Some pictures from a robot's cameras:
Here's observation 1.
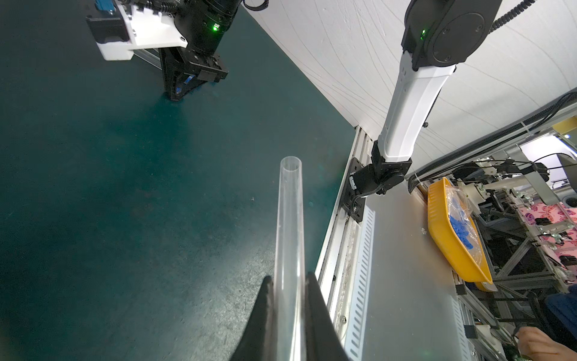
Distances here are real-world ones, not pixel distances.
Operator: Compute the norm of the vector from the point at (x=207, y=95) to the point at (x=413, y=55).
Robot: 34.8 centimetres
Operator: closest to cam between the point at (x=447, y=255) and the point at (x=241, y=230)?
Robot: the point at (x=241, y=230)
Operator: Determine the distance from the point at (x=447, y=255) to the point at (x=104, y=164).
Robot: 88.5 centimetres
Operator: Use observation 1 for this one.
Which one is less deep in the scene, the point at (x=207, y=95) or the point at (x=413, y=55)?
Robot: the point at (x=413, y=55)
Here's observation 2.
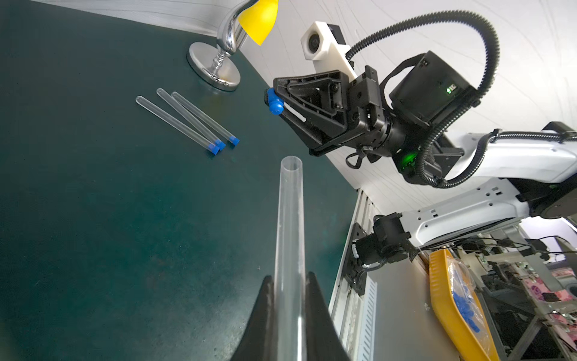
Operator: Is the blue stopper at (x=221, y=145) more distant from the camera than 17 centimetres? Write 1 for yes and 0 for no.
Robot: 1
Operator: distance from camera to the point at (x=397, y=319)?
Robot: 51.4 centimetres
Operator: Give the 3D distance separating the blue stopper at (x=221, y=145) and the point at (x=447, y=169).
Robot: 38.8 centimetres
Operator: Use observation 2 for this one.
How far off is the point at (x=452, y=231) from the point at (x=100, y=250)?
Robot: 59.4 centimetres
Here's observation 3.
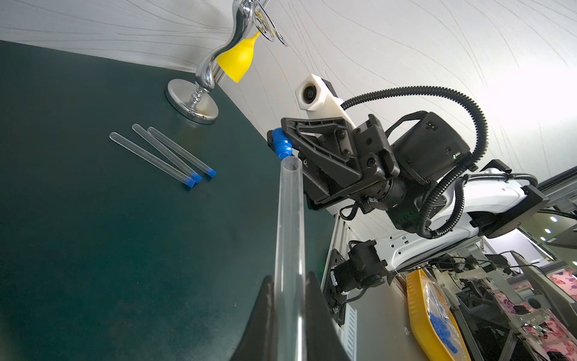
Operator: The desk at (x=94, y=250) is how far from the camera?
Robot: 25.7 centimetres
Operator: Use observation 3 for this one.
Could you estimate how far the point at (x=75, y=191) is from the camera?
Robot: 28.1 centimetres
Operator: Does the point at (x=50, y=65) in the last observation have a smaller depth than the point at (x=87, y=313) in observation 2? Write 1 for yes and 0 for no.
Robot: 0
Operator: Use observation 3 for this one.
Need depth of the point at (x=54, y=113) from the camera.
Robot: 32.4 centimetres
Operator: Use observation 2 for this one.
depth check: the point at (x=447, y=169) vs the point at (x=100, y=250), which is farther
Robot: the point at (x=447, y=169)
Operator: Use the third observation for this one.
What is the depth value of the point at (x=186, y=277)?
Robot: 31.1 centimetres
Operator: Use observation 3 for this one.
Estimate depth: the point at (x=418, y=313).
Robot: 67.7 centimetres
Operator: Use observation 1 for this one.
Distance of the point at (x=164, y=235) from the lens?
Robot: 24.6 centimetres
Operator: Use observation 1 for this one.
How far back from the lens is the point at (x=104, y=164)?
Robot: 24.3 centimetres
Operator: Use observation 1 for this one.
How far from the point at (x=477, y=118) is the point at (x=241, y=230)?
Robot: 77.5 centimetres
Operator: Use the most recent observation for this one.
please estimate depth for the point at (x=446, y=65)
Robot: 59.1 centimetres
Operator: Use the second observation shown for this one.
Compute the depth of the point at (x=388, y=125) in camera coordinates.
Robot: 23.3 centimetres
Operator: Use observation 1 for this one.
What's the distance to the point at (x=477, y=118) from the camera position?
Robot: 62.7 centimetres
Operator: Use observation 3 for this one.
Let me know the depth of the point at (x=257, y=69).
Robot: 76.6 centimetres
